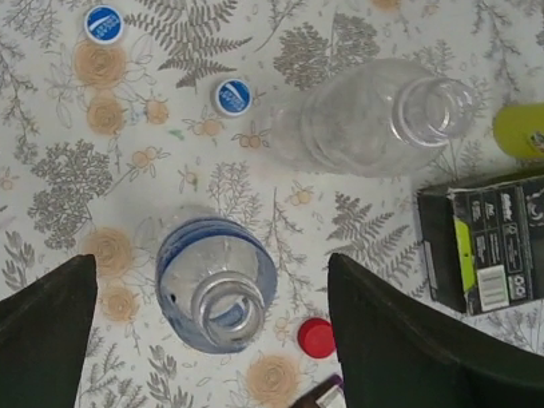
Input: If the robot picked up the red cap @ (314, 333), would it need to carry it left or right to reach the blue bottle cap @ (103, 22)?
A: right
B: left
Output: B
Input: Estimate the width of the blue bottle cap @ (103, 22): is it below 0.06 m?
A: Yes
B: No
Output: A
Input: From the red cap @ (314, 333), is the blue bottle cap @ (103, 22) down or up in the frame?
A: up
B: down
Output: A
